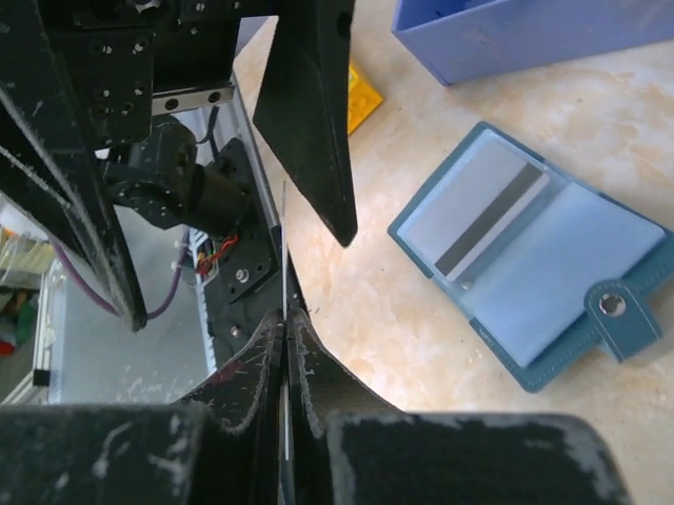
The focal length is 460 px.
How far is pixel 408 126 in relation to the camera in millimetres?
376

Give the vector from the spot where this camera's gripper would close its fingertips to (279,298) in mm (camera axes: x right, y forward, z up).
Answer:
(-36, 260, -20)

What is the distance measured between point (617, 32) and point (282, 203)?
0.29 m

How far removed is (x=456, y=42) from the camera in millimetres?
298

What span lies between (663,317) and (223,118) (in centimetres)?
50.1

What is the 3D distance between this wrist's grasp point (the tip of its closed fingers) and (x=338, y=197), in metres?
0.05

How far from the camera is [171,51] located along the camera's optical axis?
0.574 ft

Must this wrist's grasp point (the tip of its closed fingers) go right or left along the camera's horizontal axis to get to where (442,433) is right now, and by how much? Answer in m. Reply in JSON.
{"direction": "right", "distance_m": 0.024}

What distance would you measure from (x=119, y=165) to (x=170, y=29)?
0.23 metres

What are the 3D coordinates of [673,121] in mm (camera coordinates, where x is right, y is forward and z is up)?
(179, 257, 70)

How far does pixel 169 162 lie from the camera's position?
14.96 inches

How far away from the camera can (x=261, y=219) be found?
0.45 m

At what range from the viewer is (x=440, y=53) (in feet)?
1.03

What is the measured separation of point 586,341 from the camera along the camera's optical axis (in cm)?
23.3

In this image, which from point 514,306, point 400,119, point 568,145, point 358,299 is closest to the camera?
point 514,306

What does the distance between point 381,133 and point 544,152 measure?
138 millimetres

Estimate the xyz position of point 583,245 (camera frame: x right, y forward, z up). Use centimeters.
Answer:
(13.0, 25.1, 0.4)

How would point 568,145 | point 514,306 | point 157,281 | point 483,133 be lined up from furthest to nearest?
point 157,281 → point 483,133 → point 568,145 → point 514,306

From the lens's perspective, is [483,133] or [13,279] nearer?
[483,133]

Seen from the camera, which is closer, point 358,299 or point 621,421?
point 621,421

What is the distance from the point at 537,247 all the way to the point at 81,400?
600 millimetres

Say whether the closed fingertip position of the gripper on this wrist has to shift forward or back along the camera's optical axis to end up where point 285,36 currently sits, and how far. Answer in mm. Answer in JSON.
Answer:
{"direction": "forward", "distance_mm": 20}

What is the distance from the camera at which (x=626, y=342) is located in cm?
21.4

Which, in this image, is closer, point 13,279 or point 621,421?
point 621,421

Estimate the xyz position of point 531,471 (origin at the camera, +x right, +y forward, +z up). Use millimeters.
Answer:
(13, 32, -15)

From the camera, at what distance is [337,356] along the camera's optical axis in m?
0.35
